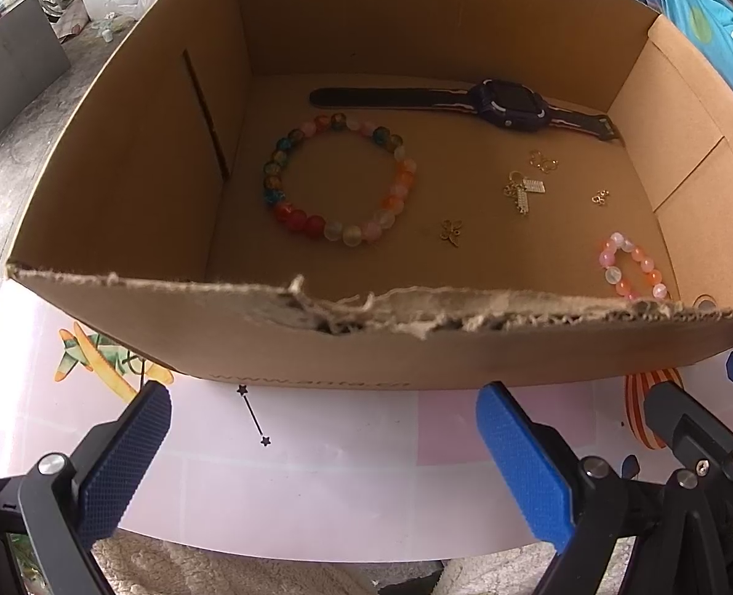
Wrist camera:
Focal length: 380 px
Distance from the spot at (538, 318) to the spot at (136, 189)? [cm] approximately 11 cm
What's the depth of the spot at (97, 105) in this frame? [cm] approximately 7 cm
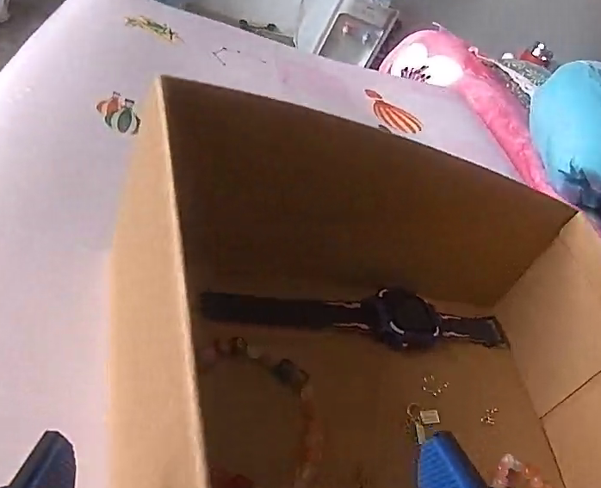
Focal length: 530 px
Distance from the spot at (393, 241) to the spot at (596, 196)? [cm] approximately 42 cm
What's the depth of the spot at (350, 248) in this frame? [cm] approximately 32 cm
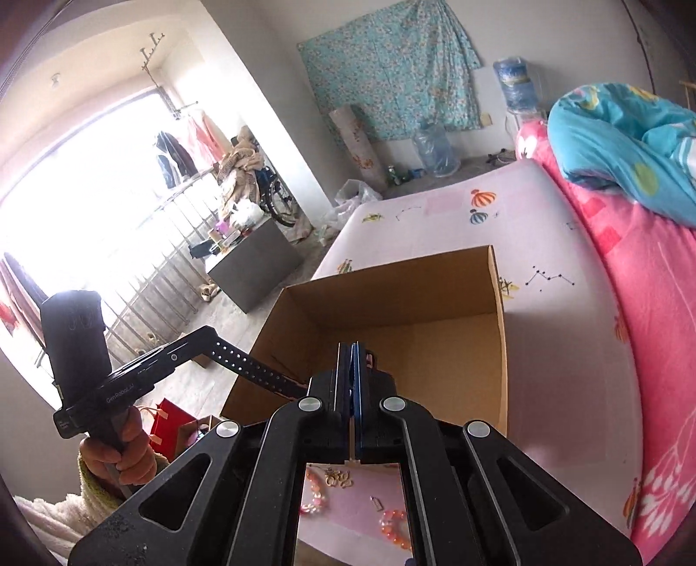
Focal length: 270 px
Distance from the spot at (513, 284) to the spot at (415, 148)? [cm] approximately 184 cm
What's the depth of the spot at (395, 169) in this frame? [cm] approximately 197 cm
